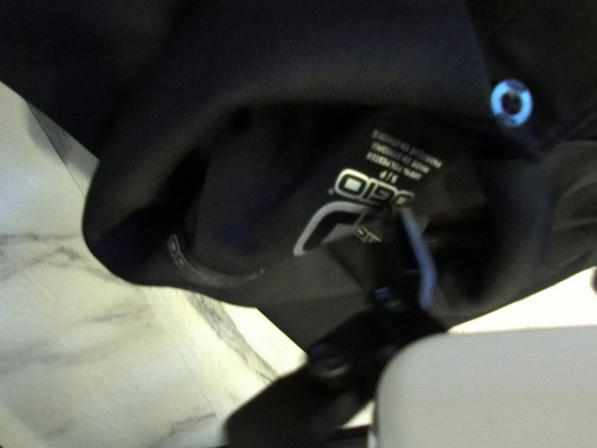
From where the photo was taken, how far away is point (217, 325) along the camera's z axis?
0.844 feet

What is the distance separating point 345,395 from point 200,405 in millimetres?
230

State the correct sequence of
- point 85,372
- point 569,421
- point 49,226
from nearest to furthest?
point 569,421, point 49,226, point 85,372

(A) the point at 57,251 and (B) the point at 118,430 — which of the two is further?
(B) the point at 118,430

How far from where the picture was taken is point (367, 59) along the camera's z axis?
0.367ft

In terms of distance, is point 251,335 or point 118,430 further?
point 118,430

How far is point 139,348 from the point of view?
0.881 feet

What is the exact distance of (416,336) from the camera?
94mm

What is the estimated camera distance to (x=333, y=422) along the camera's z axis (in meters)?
0.096

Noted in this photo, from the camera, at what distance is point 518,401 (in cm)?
6.3

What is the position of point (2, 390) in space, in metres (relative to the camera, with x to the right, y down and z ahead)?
(-0.187, 0.106, 0.290)

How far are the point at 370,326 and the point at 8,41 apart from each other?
144 millimetres

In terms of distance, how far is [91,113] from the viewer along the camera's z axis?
167 mm

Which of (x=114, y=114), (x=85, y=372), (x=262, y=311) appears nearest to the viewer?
(x=114, y=114)

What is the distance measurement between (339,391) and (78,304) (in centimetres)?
20.2

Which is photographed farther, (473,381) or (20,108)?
(20,108)

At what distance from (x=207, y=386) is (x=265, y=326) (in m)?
0.067

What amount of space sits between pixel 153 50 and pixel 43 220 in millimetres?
115

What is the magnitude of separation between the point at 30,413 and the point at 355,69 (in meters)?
0.317

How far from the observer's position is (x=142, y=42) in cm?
15.0

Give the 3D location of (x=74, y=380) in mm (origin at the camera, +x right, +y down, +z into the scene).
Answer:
(-140, 98, 284)

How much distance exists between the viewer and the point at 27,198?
0.214 metres

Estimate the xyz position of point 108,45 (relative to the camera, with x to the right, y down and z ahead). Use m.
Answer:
(-0.062, -0.058, 0.151)
